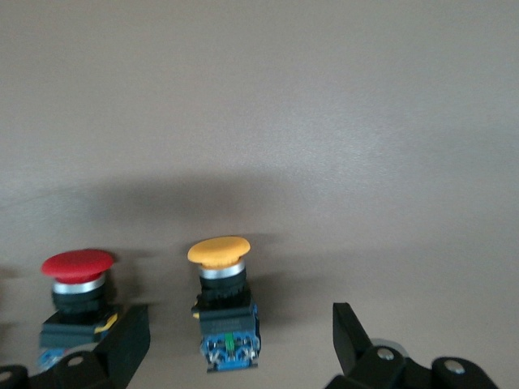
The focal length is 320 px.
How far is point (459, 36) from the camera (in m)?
0.214
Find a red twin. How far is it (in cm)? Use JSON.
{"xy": [75, 296], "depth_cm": 19.2}
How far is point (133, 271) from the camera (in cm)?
22.0
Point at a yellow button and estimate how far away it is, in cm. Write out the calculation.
Pixel: (225, 304)
Endpoints: (216, 238), (231, 370)
Apparent size = √((231 - 216)² + (370 - 238)²) = 133 px
Physical size ≈ 8.3 cm
Depth = focal length × physical size / apparent size = 320 × 8.3 / 133 = 20.0 cm
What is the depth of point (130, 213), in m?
0.217
